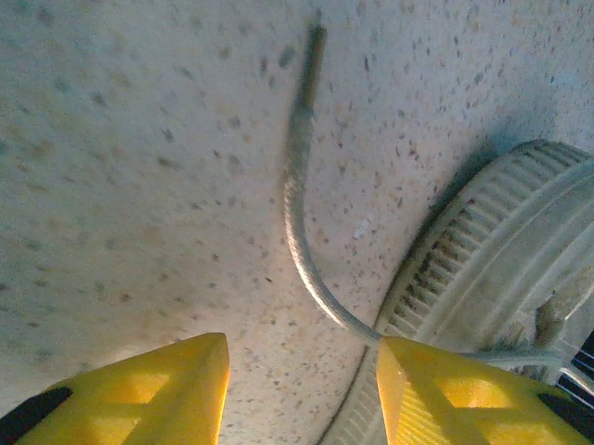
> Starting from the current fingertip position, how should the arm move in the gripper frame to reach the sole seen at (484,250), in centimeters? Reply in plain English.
7 cm right, 0 cm up and 4 cm forward to reach the sole seen at (484,250).
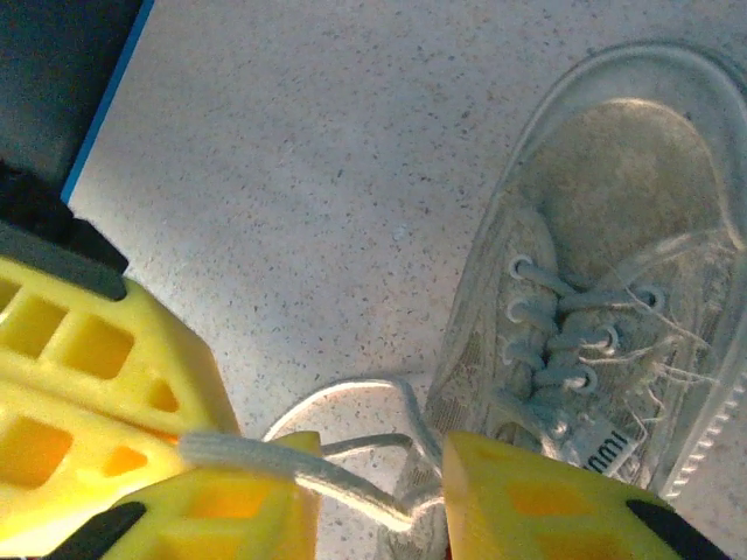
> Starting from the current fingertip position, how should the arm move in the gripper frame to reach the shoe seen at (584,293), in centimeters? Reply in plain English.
6 cm right, 1 cm up and 6 cm forward to reach the shoe seen at (584,293).
